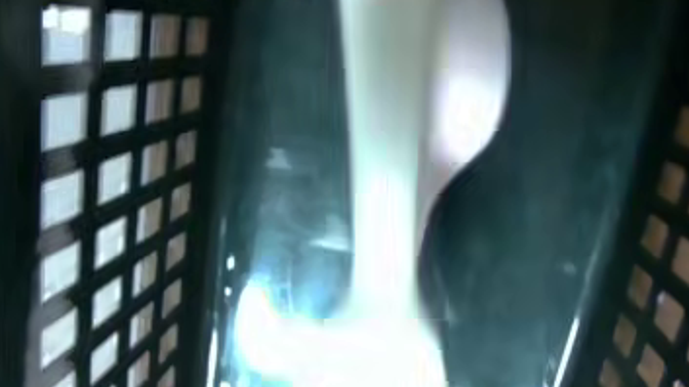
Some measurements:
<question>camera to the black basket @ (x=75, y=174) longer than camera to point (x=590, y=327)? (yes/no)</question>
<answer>No</answer>
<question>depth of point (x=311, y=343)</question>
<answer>0.173 metres, roughly.</answer>
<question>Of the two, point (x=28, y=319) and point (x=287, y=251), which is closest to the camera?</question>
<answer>Point (x=28, y=319), by the look of it.</answer>
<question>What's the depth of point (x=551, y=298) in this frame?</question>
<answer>It's 0.162 metres away.</answer>
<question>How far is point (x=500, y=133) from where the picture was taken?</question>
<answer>Its depth is about 0.153 metres.</answer>
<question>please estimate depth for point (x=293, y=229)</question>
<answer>About 0.166 metres.</answer>
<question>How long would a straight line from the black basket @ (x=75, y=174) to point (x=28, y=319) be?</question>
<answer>0.022 metres or so.</answer>
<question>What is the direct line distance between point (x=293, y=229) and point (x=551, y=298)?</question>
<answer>The distance is about 0.070 metres.</answer>
